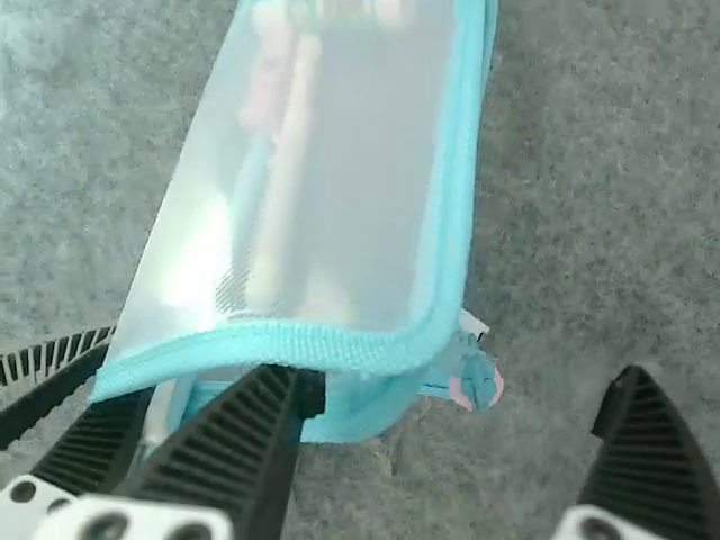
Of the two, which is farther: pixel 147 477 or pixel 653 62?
pixel 653 62

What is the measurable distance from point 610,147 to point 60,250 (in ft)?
0.989

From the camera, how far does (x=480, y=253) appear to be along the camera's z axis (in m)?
0.275

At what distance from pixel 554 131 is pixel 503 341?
11.8 cm

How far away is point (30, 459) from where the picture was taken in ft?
0.855

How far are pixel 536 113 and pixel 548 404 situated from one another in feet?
0.513

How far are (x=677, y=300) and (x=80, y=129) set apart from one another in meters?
0.333

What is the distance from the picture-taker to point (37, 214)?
275mm

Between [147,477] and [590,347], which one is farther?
[590,347]

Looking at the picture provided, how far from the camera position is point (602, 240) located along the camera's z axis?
27.6 cm

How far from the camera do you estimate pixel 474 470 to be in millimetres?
264

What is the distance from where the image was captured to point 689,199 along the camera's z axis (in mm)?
277

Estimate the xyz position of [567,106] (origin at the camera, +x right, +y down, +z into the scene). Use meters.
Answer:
(0.116, -0.087, 0.280)

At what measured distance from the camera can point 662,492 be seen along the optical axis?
0.083 metres

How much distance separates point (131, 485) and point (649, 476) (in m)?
0.085

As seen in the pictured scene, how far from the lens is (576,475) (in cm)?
26.4

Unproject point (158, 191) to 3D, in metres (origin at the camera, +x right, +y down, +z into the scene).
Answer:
(-0.107, -0.040, 0.277)

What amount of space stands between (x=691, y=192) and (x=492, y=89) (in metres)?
0.121

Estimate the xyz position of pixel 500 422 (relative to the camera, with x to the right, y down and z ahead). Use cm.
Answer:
(7.5, 8.2, 26.7)

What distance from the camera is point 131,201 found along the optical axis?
277 mm
